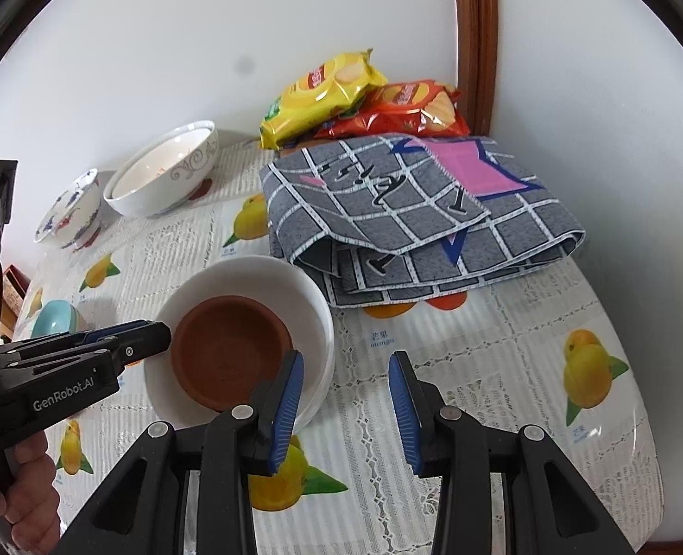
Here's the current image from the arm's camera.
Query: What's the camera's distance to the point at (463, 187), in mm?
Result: 229 millimetres
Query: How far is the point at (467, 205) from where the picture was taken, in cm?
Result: 22.2 centimetres
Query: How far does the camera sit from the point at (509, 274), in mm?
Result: 199 millimetres
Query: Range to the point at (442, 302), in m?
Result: 0.205 metres
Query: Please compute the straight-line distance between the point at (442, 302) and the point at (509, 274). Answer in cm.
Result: 6.1 centimetres
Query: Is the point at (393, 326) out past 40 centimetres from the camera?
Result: no
